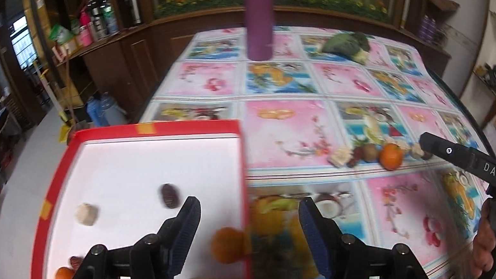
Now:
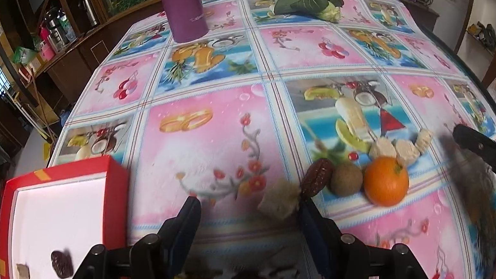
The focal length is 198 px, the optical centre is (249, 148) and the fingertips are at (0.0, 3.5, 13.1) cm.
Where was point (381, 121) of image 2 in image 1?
[389, 131]
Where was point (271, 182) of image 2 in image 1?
[333, 151]
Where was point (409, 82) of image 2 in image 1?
[410, 111]
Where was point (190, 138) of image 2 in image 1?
[281, 124]
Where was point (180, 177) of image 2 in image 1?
[279, 143]
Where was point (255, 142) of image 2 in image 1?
[321, 131]
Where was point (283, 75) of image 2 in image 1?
[333, 97]
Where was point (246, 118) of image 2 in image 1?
[314, 118]
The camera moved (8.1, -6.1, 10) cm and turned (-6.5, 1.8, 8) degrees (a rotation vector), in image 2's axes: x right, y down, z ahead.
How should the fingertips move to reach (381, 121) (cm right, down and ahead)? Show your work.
Match in image 1: (389, 131)
Lens distortion: too large to triangulate
Estimated depth ≈ 15.3 cm
Right of the camera ≈ 12.3 cm
Down from the camera ≈ -2.5 cm
Offset = (right, down, depth) - fingertips = (12.3, -2.5, 15.3) - (0.0, 3.5, 13.1) = (12.3, -6.0, 2.2) cm
Between the fingers? no
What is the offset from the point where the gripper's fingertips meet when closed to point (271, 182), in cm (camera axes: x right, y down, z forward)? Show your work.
Match in image 1: (333, 151)
Lens distortion: small
Without the rotation = (333, 151) rotated by (6.5, -1.8, -8) degrees = (324, 117)
Parallax in y = 117 - 182 = -65 px
Pixels from centre = 117 - 148 = -31 px
Depth = (focal length × move down - pixels from centre × move ahead) / parallax = (198 × (-6.1) - (-31) × 10) / (-65) = (-1207.8 - (-310)) / (-65) = -897.8 / (-65) = 13.8 cm
Right of the camera = (x - centre x) × depth / focal length = (271 - 249) × 13.8 / 198 = 1.5 cm
Down from the camera = (y - centre y) × depth / focal length = (182 - 148) × 13.8 / 198 = 2.4 cm
Offset = (right, down, depth) - fingertips = (1.5, 2.4, 13.8) - (0.0, 3.5, 13.1) = (1.5, -1.1, 0.7) cm
Between the fingers? maybe
